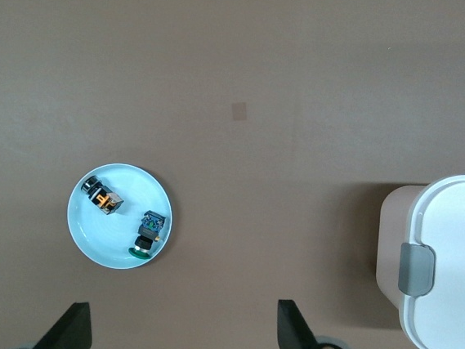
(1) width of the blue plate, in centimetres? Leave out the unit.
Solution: 18.6
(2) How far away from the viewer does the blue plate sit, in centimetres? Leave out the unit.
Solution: 57.2
